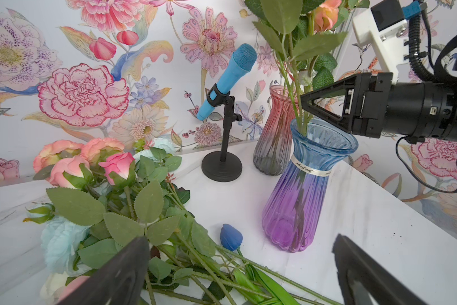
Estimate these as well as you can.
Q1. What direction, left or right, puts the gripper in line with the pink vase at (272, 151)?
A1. right

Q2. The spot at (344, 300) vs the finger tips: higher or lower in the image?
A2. lower

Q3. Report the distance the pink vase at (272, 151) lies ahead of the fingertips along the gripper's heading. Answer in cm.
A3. ~38.0 cm

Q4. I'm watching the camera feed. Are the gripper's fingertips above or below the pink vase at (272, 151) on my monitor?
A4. below

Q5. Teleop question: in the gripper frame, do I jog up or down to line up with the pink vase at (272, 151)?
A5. down

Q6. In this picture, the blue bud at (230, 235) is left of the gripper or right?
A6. left

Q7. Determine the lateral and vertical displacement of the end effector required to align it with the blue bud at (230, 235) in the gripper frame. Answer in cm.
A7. left: 2.0 cm / down: 19.8 cm

